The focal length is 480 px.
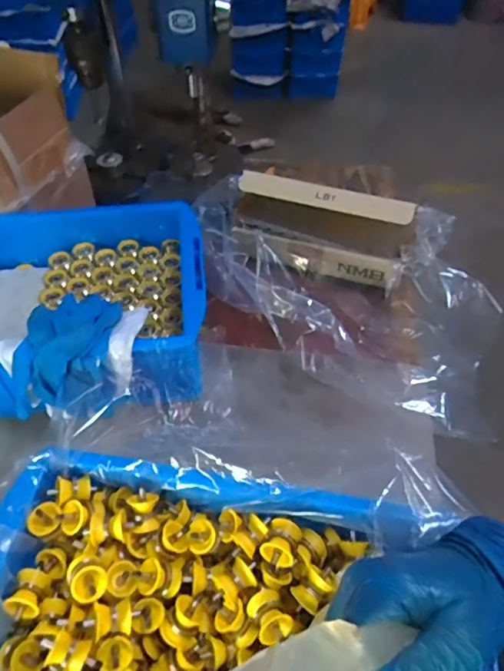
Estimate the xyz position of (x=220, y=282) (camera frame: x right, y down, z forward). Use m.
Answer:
(-0.041, -0.071, 0.641)

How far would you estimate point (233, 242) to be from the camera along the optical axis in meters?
0.66

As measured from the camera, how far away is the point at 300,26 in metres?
1.88

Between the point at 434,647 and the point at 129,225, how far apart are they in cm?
56.3

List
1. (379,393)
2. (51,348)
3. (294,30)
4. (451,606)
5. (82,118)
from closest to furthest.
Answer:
(451,606)
(51,348)
(379,393)
(82,118)
(294,30)

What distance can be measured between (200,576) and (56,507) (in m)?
0.12

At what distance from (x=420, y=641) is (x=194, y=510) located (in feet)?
0.74

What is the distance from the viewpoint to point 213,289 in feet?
2.13

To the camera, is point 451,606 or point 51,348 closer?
point 451,606

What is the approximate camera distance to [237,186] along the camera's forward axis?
656 millimetres

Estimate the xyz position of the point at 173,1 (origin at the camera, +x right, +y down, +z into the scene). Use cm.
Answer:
(-9.1, -38.5, 55.8)

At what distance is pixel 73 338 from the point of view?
1.425 feet

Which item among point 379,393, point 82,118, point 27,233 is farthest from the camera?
point 82,118

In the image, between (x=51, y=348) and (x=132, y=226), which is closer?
(x=51, y=348)

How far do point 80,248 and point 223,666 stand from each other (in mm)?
493

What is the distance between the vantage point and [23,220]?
0.62 metres

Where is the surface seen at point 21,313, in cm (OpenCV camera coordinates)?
(-27.7, -2.6, 58.2)

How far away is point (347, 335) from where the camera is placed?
52.3 cm

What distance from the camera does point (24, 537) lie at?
0.35 m

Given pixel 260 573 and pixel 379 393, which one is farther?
pixel 379 393

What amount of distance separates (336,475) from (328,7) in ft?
6.13

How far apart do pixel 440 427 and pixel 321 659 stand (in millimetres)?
342

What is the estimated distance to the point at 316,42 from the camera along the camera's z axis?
1.90 meters
